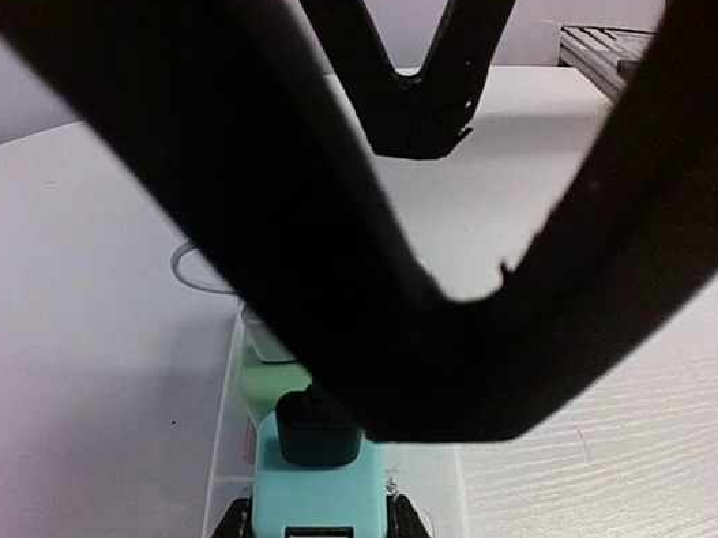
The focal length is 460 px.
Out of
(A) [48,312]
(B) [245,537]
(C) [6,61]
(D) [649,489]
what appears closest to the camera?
(B) [245,537]

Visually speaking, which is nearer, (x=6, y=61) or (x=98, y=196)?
(x=98, y=196)

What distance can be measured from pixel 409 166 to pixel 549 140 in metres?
0.10

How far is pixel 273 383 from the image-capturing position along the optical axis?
0.313 ft

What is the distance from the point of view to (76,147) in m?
0.37

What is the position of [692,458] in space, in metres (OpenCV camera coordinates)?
(0.130, 0.071, 0.137)

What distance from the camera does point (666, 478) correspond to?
134 mm

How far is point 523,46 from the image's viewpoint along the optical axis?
1.499 ft

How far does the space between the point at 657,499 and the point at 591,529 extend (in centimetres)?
2.9

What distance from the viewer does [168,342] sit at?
0.651 ft

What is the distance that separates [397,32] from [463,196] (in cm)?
28.0

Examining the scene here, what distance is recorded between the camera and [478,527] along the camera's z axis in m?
0.13

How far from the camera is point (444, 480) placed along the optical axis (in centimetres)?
14.3

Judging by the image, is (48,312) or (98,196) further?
(98,196)

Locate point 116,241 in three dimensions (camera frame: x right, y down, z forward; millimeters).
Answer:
(-148, -17, 257)

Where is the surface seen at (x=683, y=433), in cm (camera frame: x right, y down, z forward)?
(12.9, 6.3, 14.5)

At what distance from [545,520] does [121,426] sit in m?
0.17

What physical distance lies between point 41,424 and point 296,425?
0.17 meters

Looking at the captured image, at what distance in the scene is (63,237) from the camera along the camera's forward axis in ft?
0.88

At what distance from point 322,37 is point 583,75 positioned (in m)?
0.40

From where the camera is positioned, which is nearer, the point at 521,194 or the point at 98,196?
the point at 521,194

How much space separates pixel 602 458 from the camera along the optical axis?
0.14 metres

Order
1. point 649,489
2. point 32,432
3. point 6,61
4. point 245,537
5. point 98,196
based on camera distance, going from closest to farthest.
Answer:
1. point 245,537
2. point 649,489
3. point 32,432
4. point 98,196
5. point 6,61
